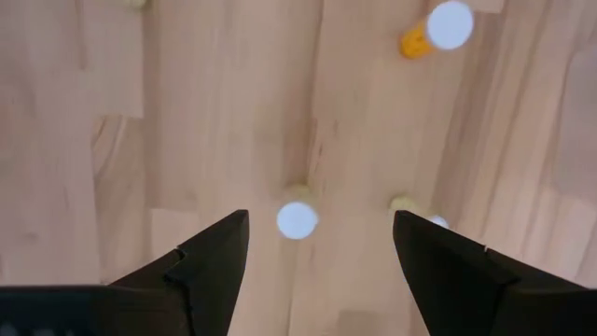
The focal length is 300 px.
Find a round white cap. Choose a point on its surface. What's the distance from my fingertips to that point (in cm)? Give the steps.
Where the fingertips would meet: at (328, 221), depth ≈ 10.9 cm
Round white cap: at (297, 215), depth ≈ 19.4 cm
Ahead = object depth - fingertip depth = 19.4 - 10.9 = 8.5 cm
Right of the fingertips ≈ -1.2 cm
Down from the fingertips ≈ 1.1 cm
Straight-line distance = √(ahead² + right² + down²) = √(8.5² + (-1.2)² + 1.1²) = 8.7 cm
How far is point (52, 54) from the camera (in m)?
0.237
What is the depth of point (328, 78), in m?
0.237
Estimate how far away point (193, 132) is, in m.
0.248
